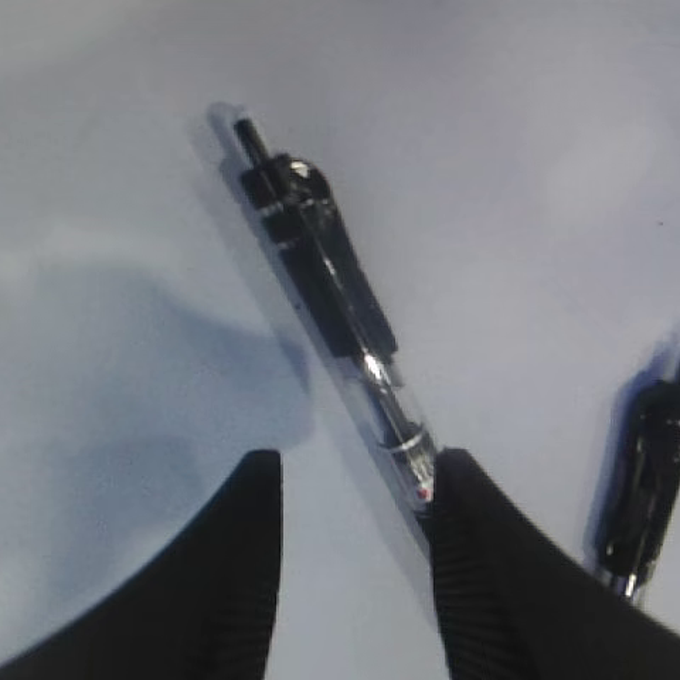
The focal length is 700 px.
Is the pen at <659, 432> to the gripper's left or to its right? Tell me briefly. Should be right.
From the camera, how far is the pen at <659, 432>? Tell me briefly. I'd estimate 17.1 centimetres.
